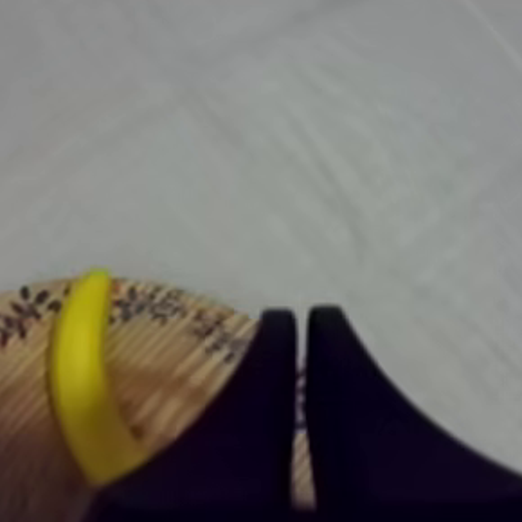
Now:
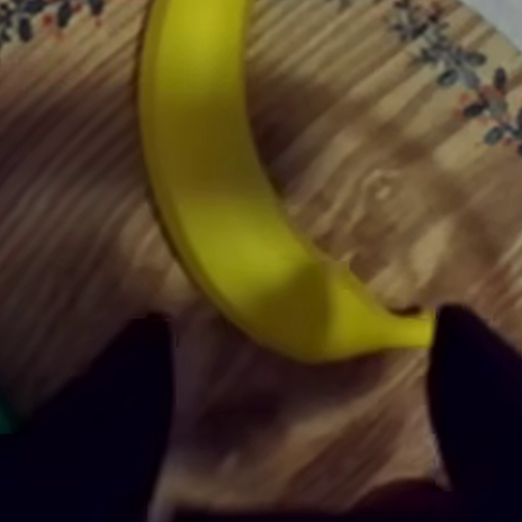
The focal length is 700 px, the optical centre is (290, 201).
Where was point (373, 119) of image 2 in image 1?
[188, 388]
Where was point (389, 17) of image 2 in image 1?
[190, 326]
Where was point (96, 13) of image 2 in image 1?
[22, 337]
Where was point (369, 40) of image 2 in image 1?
[180, 341]
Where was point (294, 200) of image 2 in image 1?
[147, 439]
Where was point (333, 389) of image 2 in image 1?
out of view
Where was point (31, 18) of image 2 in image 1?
out of view
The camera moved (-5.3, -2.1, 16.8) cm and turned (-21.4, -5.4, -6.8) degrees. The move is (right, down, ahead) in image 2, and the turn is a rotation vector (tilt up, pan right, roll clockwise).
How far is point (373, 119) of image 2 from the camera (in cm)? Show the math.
In image 1: (188, 388)
Lens distortion: too large to triangulate
Depth by eye ≈ 23.7 cm
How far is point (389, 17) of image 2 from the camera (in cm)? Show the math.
In image 1: (190, 326)
Lens distortion: too large to triangulate
Depth by eye ≈ 23.3 cm
